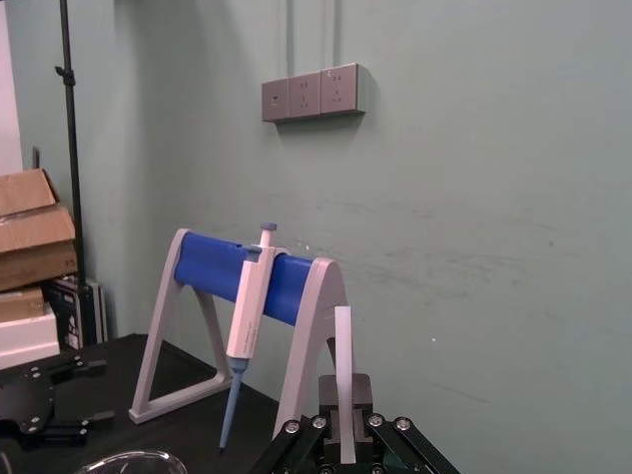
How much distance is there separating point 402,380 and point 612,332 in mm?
372

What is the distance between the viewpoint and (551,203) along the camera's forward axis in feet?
1.94

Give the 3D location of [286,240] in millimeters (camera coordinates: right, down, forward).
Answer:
(-69, 8, 945)

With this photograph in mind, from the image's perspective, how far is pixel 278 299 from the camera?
1.377 feet

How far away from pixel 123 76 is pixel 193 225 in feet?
2.04

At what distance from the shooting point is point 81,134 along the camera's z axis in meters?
1.62

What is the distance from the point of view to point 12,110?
7.068 feet

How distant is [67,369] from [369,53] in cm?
70.9

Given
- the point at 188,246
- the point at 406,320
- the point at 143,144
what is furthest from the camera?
the point at 143,144

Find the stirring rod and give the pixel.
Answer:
(344,389)

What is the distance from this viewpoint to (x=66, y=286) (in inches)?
62.92

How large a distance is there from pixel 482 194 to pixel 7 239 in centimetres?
172.2

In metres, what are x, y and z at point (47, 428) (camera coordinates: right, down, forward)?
(-0.259, 0.185, 0.377)

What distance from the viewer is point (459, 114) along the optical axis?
0.67m

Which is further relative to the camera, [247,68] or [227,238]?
[227,238]

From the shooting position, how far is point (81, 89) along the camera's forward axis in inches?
62.21

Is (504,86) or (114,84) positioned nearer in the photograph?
(504,86)

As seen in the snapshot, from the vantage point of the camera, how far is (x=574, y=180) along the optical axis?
571 mm
